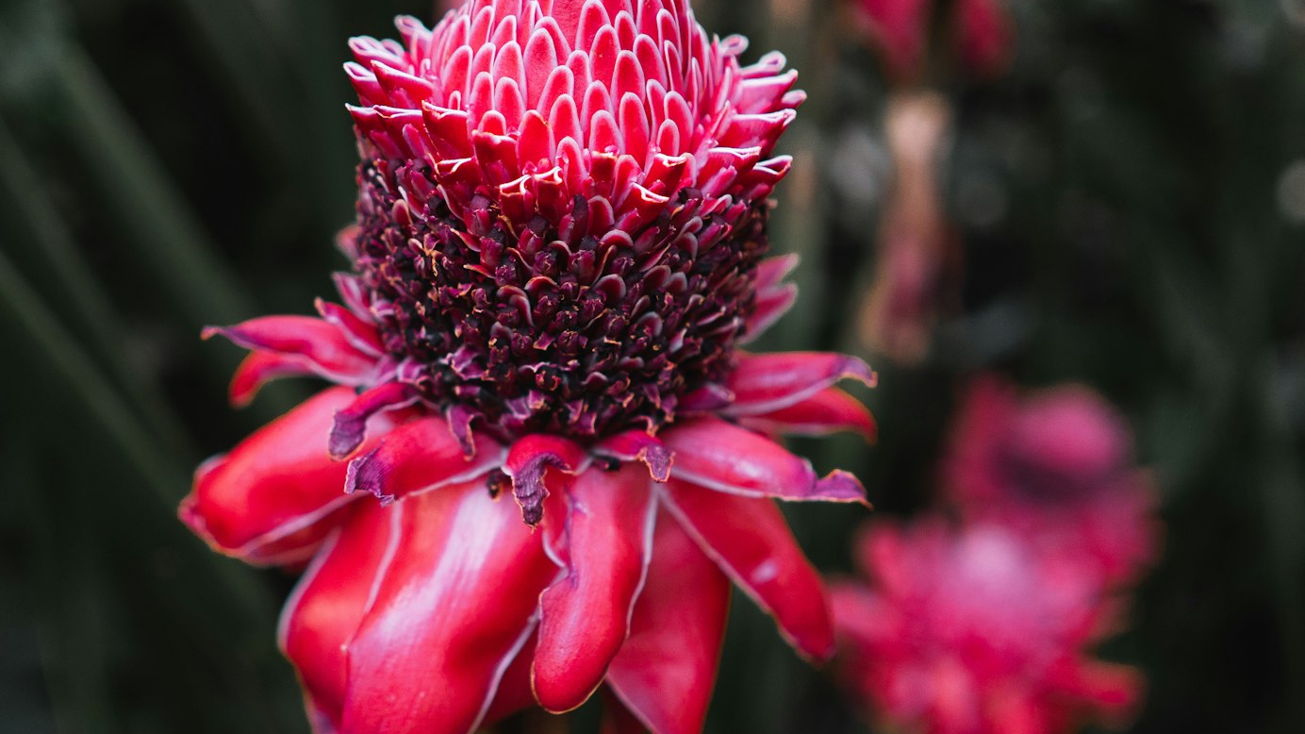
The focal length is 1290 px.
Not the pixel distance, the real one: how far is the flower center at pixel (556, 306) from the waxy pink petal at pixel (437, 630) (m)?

0.057 m.

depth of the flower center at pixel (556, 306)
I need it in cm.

21.6 cm.

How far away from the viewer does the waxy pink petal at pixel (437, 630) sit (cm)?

20.4 cm.

